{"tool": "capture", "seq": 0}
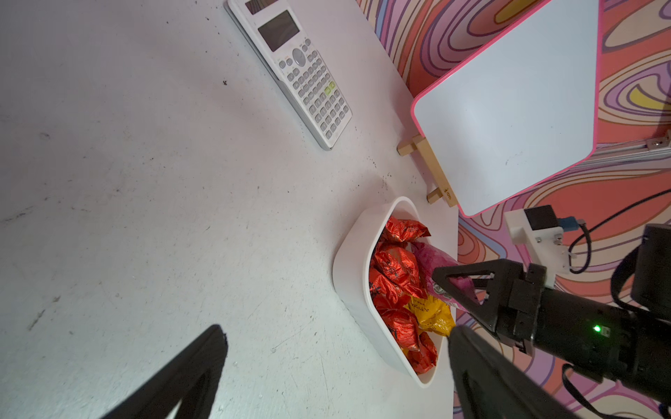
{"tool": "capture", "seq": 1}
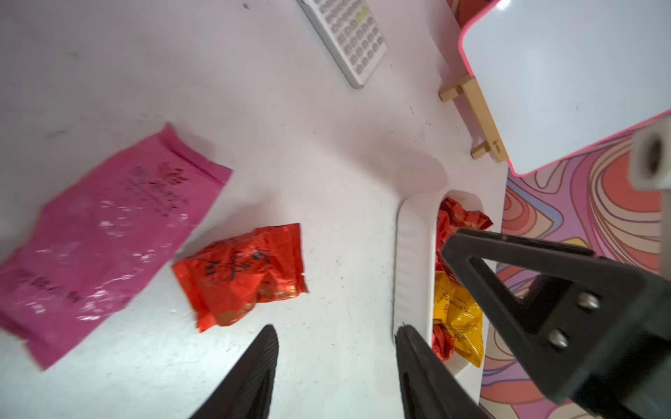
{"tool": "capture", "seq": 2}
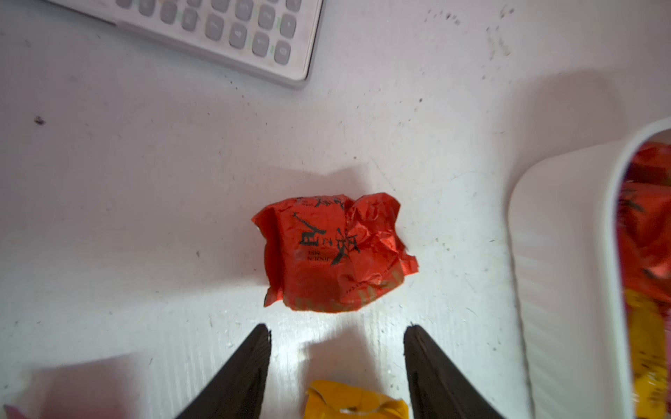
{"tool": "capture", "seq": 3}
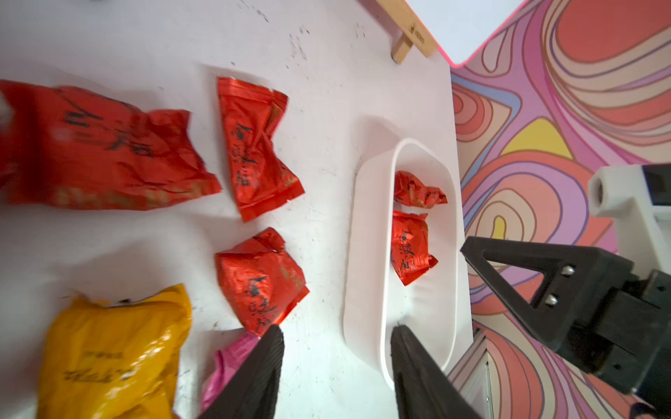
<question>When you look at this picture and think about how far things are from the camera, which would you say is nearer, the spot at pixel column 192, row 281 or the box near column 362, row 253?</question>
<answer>The spot at pixel column 192, row 281</answer>
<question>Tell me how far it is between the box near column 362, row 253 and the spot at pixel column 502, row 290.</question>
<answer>12.3 cm</answer>
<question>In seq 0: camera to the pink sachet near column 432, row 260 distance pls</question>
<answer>31.5 cm</answer>
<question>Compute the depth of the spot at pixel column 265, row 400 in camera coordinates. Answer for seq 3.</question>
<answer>7.7 cm</answer>
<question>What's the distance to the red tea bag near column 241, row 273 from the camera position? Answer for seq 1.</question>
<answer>16.7 cm</answer>
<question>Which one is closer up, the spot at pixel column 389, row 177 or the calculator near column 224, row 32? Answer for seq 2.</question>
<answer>The calculator near column 224, row 32</answer>
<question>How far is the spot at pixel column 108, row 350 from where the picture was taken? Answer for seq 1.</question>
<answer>15.1 cm</answer>
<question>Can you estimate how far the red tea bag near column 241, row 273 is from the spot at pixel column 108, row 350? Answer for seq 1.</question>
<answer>9.1 cm</answer>
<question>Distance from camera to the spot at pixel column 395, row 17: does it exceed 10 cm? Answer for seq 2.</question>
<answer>Yes</answer>
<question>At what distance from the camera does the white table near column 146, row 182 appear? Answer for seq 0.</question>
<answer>16.9 cm</answer>
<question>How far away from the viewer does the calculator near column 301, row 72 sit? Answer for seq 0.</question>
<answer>27.1 cm</answer>
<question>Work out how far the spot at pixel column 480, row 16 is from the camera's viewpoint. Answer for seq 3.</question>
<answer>34.1 cm</answer>
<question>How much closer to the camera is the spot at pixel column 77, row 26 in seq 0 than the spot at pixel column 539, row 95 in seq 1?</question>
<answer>24.0 cm</answer>
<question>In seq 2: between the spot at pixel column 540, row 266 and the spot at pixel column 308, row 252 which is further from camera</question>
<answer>The spot at pixel column 540, row 266</answer>
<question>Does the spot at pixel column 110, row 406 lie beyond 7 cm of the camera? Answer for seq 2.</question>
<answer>Yes</answer>
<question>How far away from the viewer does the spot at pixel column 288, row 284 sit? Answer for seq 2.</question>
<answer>11.7 cm</answer>
